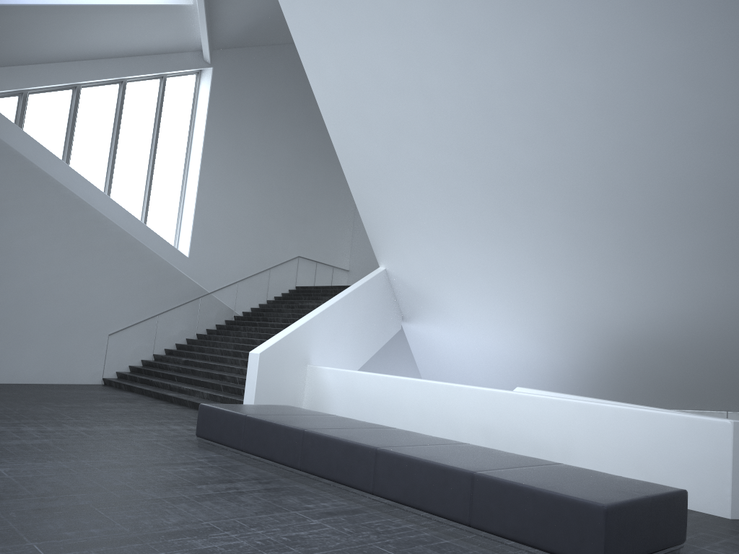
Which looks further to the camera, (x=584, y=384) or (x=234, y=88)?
(x=234, y=88)

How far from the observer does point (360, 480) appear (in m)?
6.21

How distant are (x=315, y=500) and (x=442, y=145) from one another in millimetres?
7298

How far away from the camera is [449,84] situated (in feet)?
33.9

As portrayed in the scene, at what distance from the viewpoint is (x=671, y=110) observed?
791cm

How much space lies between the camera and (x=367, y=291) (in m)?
15.9

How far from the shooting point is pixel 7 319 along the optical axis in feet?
46.8

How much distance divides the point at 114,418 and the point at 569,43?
8891 mm

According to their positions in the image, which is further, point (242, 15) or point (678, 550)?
point (242, 15)

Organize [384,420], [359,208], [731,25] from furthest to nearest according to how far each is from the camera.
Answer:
[359,208], [384,420], [731,25]

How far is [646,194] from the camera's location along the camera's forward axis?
911 centimetres

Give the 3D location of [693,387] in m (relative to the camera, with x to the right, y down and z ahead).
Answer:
(5.77, 1.96, 11.39)

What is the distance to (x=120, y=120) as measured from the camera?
17.2 meters

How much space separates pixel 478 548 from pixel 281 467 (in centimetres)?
276

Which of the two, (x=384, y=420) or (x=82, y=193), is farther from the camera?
(x=82, y=193)

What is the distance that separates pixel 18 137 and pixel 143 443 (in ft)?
30.9

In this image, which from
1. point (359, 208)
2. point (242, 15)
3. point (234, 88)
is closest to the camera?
point (359, 208)

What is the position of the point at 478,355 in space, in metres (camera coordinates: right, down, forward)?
(2.84, 2.05, 16.72)

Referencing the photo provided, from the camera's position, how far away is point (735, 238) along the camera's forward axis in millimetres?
8566

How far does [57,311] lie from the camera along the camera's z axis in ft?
50.1

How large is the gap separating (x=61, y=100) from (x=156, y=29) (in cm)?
297

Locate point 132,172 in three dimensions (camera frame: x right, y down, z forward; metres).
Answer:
(-6.58, -2.91, 17.75)

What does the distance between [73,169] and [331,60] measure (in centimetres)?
747
